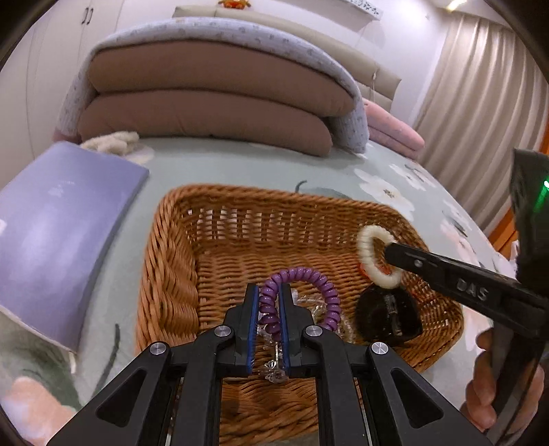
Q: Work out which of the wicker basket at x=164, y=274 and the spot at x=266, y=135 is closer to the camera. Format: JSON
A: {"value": "wicker basket at x=164, y=274"}
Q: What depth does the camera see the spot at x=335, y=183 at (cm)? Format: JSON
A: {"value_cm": 42.1}
